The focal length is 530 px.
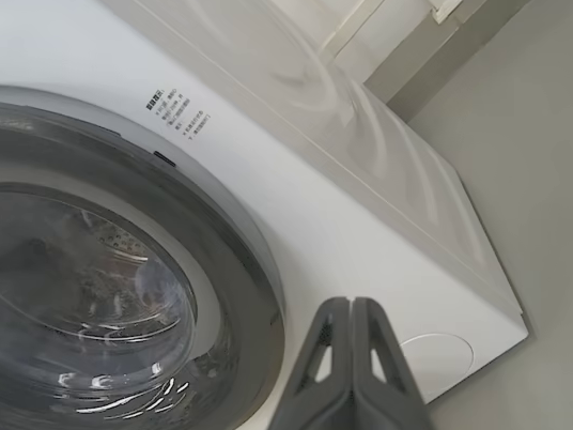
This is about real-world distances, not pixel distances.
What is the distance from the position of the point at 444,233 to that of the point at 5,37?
1.471ft

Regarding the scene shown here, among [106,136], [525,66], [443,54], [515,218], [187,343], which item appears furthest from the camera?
[443,54]

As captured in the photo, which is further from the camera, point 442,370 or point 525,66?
point 525,66

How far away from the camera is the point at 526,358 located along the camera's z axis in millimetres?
577

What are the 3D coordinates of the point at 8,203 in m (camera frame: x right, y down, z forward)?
(-0.259, -0.010, 0.513)

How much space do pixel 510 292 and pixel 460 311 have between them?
10.0 cm

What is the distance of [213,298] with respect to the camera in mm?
499

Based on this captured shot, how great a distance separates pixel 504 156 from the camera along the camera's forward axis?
2.747 feet

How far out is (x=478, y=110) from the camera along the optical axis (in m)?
0.992

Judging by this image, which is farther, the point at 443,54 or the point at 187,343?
the point at 443,54

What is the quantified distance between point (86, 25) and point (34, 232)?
0.261m

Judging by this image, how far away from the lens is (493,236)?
739 millimetres

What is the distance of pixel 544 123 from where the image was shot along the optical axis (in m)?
0.799

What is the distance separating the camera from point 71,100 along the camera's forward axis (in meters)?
0.435

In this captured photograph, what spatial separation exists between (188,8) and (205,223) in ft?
0.693

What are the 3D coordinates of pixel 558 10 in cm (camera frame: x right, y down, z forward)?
(51.9, -39.1, 96.1)

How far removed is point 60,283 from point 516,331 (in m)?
0.529

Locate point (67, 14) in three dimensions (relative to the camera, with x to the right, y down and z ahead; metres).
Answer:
(-0.158, -0.145, 0.397)

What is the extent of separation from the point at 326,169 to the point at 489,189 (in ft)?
1.465

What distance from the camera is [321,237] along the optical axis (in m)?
0.496

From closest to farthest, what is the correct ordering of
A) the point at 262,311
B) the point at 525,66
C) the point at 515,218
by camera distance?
the point at 262,311
the point at 515,218
the point at 525,66

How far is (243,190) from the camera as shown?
1.543 feet

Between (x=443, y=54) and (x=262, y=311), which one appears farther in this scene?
(x=443, y=54)
